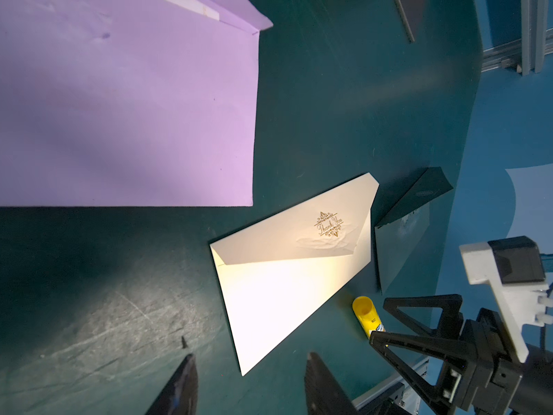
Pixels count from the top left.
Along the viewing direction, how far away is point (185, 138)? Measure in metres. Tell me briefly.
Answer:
0.130 m or so.
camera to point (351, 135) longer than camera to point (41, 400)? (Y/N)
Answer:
Y
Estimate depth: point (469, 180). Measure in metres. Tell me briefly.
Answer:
The depth is 0.604 m.
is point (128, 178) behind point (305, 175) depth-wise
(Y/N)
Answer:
N
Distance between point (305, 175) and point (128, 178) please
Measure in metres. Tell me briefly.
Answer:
Best guess: 0.139 m.
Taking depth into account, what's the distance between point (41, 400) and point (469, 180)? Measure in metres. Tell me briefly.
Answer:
About 0.772 m, straight-line.
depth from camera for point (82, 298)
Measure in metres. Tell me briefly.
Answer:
The camera is 0.101 m from point (82, 298).
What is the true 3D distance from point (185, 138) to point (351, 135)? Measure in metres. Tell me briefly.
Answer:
Looks like 0.180 m.
